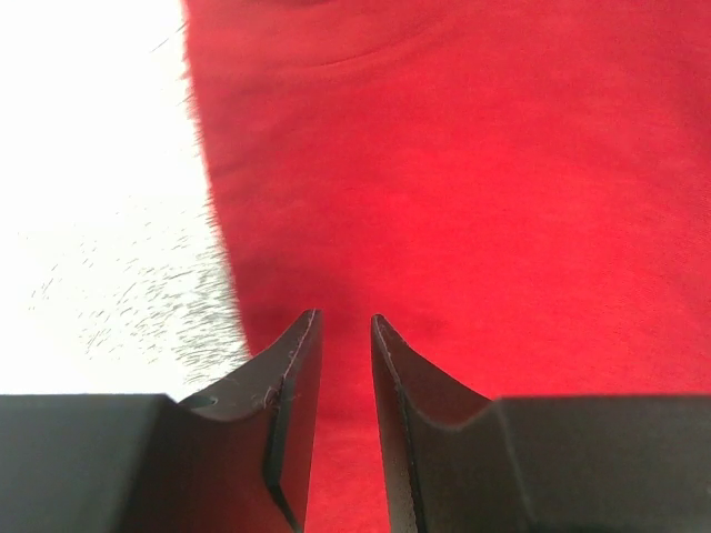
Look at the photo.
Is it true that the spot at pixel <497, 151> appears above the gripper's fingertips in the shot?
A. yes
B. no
A
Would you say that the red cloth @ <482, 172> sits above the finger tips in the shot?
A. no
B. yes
B
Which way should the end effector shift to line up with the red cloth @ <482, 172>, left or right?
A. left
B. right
B
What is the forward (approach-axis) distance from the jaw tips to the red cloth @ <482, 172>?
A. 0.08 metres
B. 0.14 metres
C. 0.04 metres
C
